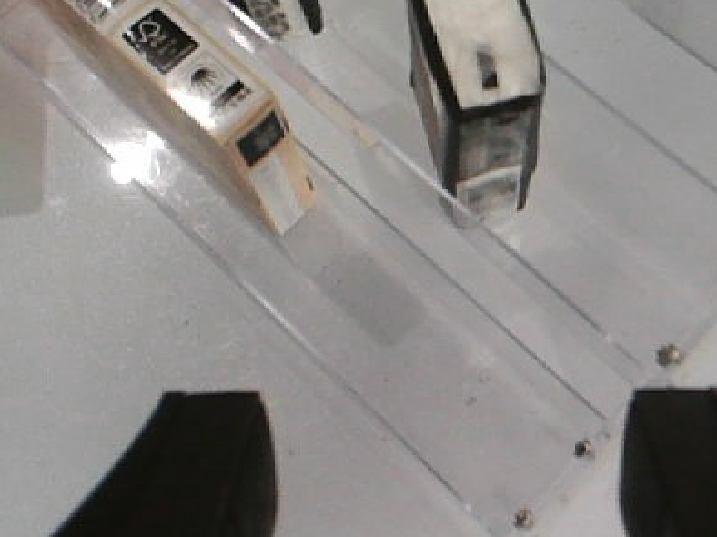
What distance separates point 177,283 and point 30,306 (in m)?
0.057

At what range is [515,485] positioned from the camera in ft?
1.054

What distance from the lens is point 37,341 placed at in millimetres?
358

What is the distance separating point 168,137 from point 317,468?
5.79 inches

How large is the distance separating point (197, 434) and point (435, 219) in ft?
0.843

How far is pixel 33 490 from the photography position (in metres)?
0.340

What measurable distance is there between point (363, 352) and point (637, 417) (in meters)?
0.238

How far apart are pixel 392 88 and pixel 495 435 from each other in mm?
150

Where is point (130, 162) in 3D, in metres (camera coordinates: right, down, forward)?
(-0.094, -0.044, 0.376)

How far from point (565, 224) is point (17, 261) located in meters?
0.218

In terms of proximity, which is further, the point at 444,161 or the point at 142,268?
the point at 142,268

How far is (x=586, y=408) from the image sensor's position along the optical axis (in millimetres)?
325

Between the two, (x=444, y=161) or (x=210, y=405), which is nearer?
(x=210, y=405)

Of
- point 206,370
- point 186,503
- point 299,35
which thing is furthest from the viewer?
point 206,370

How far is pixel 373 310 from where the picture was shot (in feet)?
1.139

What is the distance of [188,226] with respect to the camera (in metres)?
0.365

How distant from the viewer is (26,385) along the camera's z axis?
353 mm

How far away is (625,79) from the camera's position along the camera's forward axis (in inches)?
14.46

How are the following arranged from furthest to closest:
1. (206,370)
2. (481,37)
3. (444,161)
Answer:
(206,370) → (444,161) → (481,37)

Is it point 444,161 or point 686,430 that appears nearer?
point 686,430

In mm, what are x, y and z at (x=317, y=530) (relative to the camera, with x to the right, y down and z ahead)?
(-14, 92, 325)

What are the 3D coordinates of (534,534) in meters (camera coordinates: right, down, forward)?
(0.061, 0.092, 0.316)

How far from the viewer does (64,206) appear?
1.230ft
